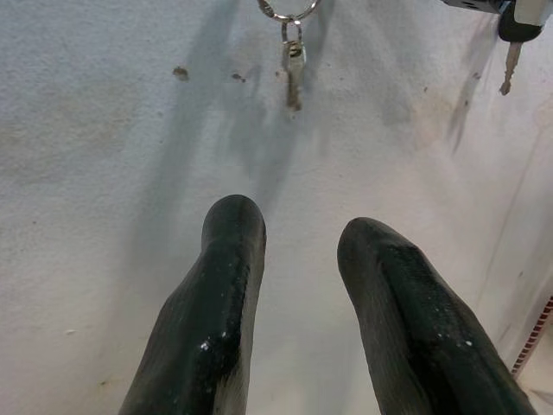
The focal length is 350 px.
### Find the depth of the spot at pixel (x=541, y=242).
0.672 metres

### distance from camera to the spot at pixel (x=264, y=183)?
0.270 metres

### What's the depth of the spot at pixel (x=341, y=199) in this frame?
0.322 metres

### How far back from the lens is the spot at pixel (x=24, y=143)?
0.178 metres

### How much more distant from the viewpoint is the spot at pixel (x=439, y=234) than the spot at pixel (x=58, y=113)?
0.263 metres

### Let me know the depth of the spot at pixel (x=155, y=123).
0.209 metres

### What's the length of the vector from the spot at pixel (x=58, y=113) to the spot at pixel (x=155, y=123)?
0.049 metres

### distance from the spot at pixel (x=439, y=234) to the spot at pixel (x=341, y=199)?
0.193 metres

